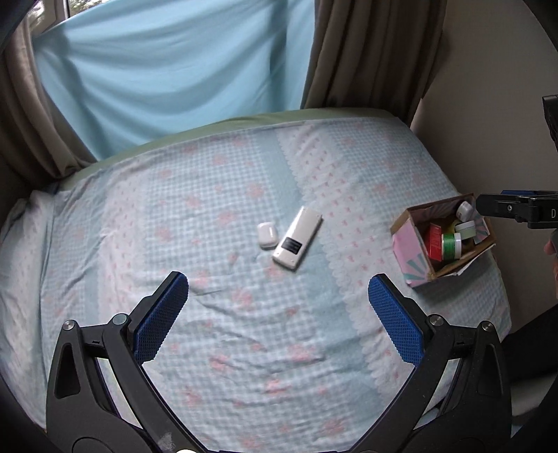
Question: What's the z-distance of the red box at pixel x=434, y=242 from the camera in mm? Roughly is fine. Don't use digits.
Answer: four hundred thirty-nine millimetres

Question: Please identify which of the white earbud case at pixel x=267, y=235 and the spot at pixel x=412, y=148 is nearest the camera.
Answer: the white earbud case at pixel x=267, y=235

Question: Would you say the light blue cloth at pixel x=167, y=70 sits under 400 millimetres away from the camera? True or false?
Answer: false

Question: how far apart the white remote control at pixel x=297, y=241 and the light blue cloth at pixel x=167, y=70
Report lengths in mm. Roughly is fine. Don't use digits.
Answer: eight hundred ten millimetres

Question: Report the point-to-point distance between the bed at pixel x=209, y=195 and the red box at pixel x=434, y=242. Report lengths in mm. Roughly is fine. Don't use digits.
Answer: six hundred eleven millimetres

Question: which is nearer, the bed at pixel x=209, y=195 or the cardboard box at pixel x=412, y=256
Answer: the cardboard box

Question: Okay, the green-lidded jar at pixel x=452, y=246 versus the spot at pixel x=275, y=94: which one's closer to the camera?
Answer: the green-lidded jar at pixel x=452, y=246

